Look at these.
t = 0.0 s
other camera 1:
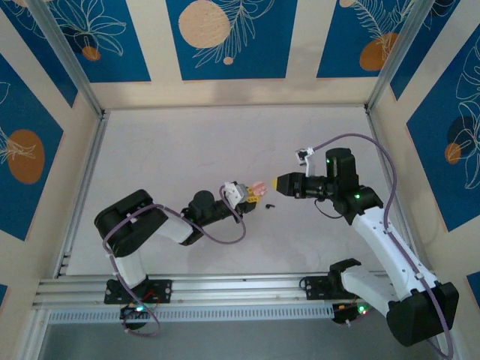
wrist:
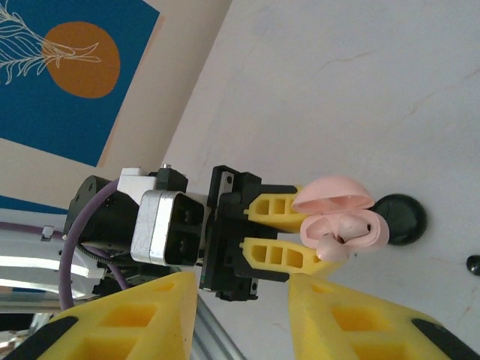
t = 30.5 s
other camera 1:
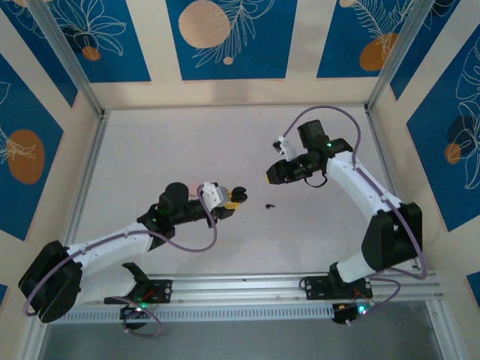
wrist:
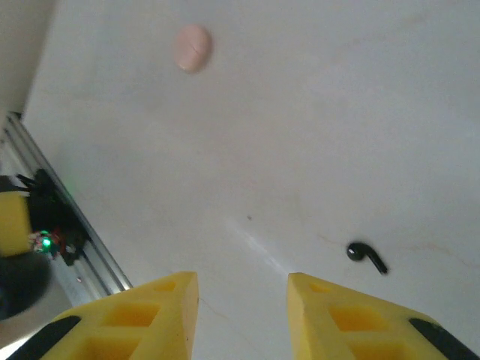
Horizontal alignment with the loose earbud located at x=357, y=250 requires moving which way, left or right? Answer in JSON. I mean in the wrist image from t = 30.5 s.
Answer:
{"answer": "right"}
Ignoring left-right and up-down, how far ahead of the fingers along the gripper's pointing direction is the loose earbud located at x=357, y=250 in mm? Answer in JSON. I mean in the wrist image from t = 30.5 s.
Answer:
{"answer_mm": 108}
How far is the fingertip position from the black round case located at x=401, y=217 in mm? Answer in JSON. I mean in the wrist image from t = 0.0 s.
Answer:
{"answer_mm": 227}
